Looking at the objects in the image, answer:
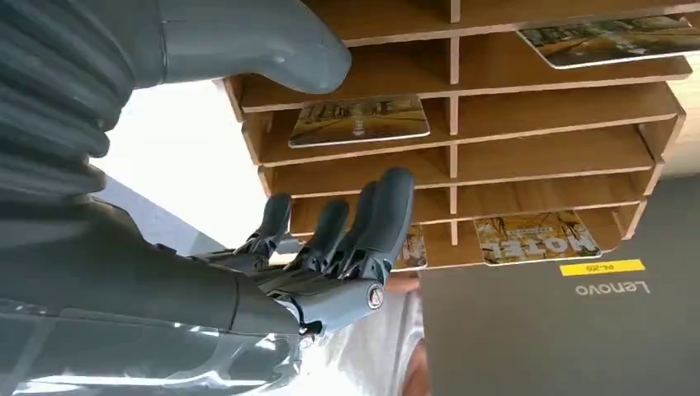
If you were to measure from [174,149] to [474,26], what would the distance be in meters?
0.288

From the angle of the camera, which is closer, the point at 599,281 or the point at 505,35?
the point at 505,35

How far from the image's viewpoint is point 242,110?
0.557ft

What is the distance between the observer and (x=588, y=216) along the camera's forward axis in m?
0.217

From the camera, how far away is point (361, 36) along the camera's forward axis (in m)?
0.144

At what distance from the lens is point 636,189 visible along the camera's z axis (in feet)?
0.625

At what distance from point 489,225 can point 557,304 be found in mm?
197

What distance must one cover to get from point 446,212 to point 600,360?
0.714 ft

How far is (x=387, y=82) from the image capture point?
6.52 inches

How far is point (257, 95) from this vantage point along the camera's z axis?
171 mm

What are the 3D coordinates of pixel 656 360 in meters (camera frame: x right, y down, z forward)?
(0.247, 0.129, 0.285)

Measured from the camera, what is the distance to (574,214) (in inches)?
7.55

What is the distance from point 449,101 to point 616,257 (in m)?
0.302

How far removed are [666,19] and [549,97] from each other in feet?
0.164

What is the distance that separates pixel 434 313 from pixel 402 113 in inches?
10.30

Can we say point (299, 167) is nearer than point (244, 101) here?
No

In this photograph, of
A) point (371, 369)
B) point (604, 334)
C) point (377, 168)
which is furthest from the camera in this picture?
point (371, 369)

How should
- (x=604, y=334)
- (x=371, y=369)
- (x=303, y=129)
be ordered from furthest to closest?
(x=371, y=369) → (x=604, y=334) → (x=303, y=129)

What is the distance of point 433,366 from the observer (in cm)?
32.4

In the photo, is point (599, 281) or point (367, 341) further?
point (367, 341)

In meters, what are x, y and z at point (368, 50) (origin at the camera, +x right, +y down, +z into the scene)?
(0.009, -0.076, 0.179)

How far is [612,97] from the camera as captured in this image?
0.167 m

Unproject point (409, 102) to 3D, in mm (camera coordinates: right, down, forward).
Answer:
(26, -44, 159)
